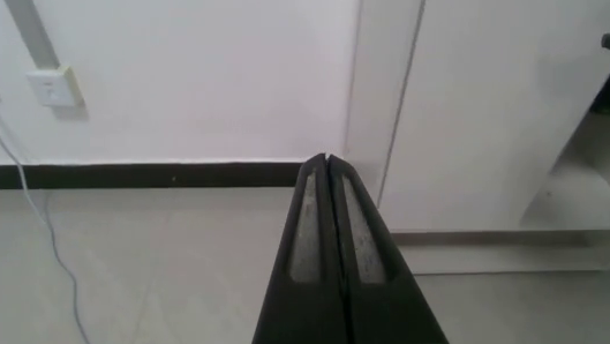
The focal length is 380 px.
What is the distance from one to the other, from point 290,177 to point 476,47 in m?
0.518

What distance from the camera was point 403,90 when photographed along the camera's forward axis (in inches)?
19.16

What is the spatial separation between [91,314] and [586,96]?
0.865 metres

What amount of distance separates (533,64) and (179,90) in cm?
60.1

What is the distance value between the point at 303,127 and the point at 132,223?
43.1 cm

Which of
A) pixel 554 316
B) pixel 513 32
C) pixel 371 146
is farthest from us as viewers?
pixel 554 316

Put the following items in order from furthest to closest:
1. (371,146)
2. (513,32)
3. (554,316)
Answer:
(554,316) → (371,146) → (513,32)

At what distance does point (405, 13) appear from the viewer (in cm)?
44.5

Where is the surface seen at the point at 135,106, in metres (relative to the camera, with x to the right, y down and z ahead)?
(-0.347, -0.133, 0.756)

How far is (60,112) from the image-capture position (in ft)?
2.454

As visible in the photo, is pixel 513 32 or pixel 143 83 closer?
pixel 513 32

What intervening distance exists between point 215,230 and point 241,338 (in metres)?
0.246

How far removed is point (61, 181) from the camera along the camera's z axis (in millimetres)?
839

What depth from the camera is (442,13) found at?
1.397ft

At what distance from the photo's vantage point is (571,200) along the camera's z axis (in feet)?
2.410

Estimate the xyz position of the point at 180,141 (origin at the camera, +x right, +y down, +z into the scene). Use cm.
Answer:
(-27.5, -6.7, 81.5)

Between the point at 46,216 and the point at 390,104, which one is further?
the point at 46,216

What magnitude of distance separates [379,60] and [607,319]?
2.306ft

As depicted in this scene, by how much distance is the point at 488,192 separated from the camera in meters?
0.622

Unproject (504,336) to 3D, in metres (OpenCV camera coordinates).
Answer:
(0.374, 0.309, 0.700)

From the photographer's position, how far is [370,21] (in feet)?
1.963

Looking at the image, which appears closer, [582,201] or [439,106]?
[439,106]

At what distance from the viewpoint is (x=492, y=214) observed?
0.660 m
